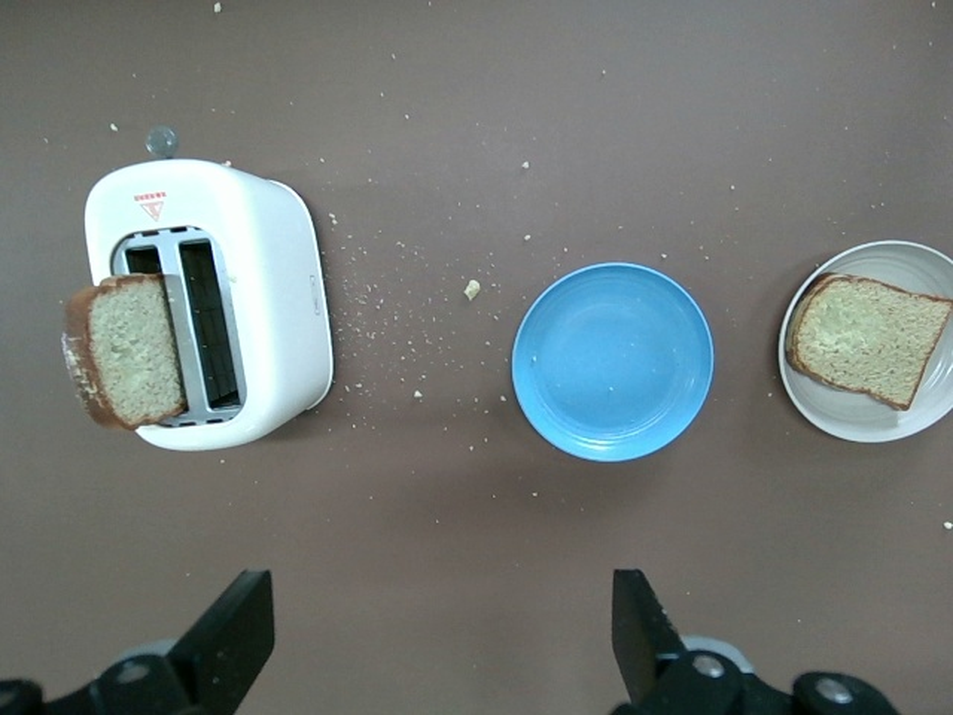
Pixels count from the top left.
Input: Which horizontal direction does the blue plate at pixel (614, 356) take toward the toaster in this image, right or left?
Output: left
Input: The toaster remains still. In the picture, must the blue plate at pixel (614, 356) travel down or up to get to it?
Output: up
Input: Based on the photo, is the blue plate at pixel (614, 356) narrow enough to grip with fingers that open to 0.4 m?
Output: Yes.
